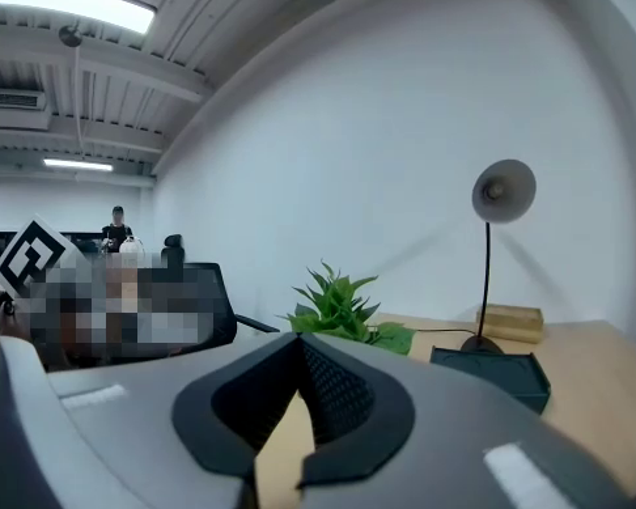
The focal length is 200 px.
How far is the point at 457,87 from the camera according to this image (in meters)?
0.572

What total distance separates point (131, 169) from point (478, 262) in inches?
225.01

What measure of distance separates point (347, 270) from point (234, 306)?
1081 mm

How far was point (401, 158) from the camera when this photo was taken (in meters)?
0.760

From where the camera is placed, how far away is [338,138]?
90.9cm

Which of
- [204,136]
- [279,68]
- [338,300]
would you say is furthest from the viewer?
[204,136]

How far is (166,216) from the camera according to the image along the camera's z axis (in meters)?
2.605

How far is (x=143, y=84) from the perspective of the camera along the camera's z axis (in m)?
1.080

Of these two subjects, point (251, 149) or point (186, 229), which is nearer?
point (251, 149)

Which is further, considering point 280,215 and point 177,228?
point 177,228

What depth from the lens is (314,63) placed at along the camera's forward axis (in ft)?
3.025

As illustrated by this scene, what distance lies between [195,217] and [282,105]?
1.505m

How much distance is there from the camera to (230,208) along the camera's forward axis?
1483 mm

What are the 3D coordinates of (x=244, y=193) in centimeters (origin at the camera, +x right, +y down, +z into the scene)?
(-54.9, -45.7, 136.5)

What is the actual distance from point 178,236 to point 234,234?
141.0cm

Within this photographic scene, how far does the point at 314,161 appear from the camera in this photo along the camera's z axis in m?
0.999

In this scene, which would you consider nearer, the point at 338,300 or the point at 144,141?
the point at 338,300

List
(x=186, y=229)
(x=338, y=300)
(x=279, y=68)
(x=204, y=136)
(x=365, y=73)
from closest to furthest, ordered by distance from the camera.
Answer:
1. (x=338, y=300)
2. (x=365, y=73)
3. (x=279, y=68)
4. (x=204, y=136)
5. (x=186, y=229)

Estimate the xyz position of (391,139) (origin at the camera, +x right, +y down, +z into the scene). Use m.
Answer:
(0.334, -0.499, 0.768)

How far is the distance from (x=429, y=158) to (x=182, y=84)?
2.345 metres

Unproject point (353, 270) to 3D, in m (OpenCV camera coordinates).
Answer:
(0.170, 0.075, 0.931)

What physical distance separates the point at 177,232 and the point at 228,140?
1575mm

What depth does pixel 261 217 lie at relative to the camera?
1.271m
